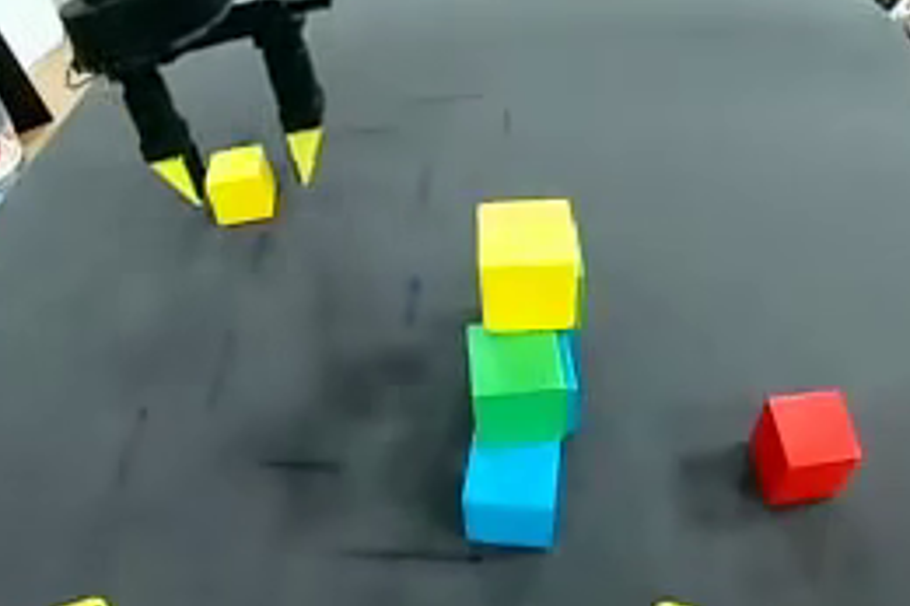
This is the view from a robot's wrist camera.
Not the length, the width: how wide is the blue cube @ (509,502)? 3.1 cm
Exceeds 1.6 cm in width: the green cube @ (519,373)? Yes
